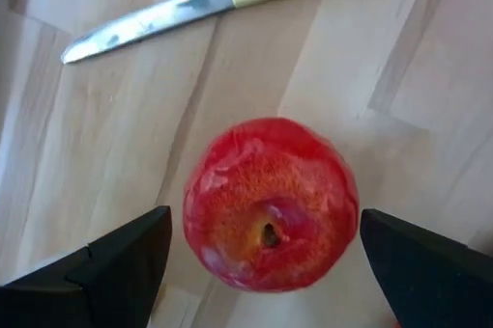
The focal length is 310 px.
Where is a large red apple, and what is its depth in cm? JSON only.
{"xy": [271, 212], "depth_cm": 11.6}
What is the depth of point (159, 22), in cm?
17.5
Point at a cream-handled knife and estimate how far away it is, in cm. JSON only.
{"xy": [204, 5], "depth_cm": 16.9}
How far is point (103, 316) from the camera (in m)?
0.064
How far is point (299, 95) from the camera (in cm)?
17.2
